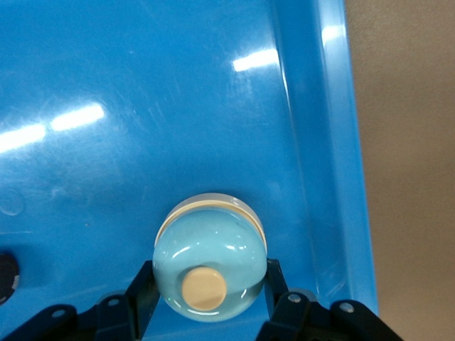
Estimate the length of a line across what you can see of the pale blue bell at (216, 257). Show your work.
Actual size ≈ 5.5 cm
Edges: (153, 257), (266, 257)
Size in pixels = 266 - 153 = 113 px
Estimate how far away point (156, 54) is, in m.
0.148
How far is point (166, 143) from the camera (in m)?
0.158
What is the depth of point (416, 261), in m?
0.178
